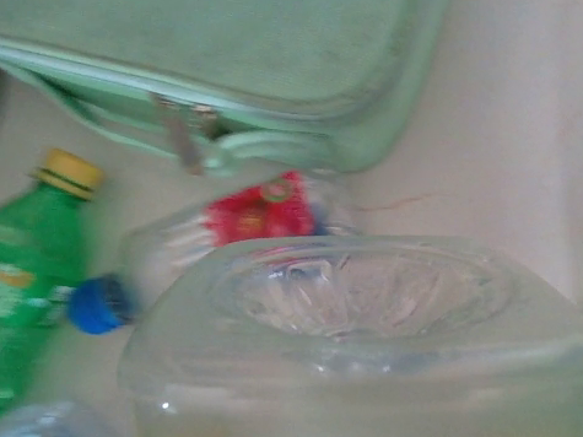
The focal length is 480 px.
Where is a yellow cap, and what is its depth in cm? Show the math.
Position in the image: (68, 172)
Edge pixels: (63, 189), (77, 157)
Span in the image = sqrt((77 - 63)^2 + (189 - 157)^2) = 35 px
Real span ≈ 1.9 cm
Distance from the camera = focal length * real span / span in the image = 480 * 1.9 / 35 = 26.1 cm
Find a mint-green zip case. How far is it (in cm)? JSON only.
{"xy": [211, 80], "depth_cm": 20.5}
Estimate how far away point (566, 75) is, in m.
0.280
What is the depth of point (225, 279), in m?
0.098
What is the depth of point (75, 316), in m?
0.256
